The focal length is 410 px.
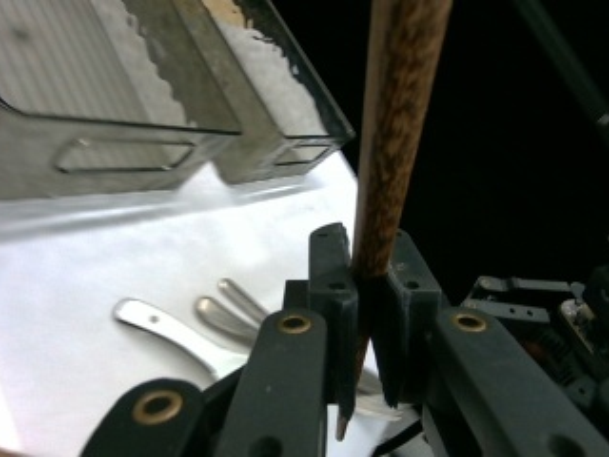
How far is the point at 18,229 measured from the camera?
0.746 feet

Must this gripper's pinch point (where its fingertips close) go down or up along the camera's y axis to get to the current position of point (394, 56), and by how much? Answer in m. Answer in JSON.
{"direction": "up", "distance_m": 0.030}

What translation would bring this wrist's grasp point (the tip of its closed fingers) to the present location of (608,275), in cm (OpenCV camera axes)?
(14.0, 1.6, 8.9)

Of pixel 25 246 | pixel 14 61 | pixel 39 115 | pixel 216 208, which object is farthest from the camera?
pixel 216 208

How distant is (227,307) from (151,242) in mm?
72

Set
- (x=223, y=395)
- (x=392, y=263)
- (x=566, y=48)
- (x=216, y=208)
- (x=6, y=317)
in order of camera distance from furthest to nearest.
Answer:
(x=566, y=48), (x=216, y=208), (x=6, y=317), (x=392, y=263), (x=223, y=395)

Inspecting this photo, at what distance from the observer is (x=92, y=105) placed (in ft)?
1.003

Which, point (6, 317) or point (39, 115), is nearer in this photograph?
point (39, 115)

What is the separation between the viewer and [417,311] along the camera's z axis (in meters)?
0.074

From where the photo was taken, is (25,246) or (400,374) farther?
(25,246)

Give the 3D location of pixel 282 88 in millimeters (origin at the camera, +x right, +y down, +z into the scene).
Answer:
(-26, -169, 499)

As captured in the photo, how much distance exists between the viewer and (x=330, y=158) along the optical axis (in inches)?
22.89

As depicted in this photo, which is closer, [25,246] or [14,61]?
[25,246]

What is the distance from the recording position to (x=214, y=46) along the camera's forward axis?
1.152 ft

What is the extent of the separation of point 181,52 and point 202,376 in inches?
9.26

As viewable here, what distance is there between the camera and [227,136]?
0.282m

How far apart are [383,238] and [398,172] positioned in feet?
0.050

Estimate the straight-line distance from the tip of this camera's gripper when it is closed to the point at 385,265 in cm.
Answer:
3.1

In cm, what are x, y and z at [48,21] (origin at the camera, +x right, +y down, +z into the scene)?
(-19.2, -15.5, 31.5)

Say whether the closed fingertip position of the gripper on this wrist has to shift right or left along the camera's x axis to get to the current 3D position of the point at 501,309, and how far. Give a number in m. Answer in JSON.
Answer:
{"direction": "right", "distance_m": 0.095}

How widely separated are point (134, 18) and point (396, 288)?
36.4 centimetres

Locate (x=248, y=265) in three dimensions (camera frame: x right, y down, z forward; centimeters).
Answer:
(-4.6, 3.1, 34.8)

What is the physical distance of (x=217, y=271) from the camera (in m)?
0.319

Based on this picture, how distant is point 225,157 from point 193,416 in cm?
33.6

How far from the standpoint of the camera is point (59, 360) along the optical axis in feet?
0.693

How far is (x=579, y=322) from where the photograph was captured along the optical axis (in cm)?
21.3

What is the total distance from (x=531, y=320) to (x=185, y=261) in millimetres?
227
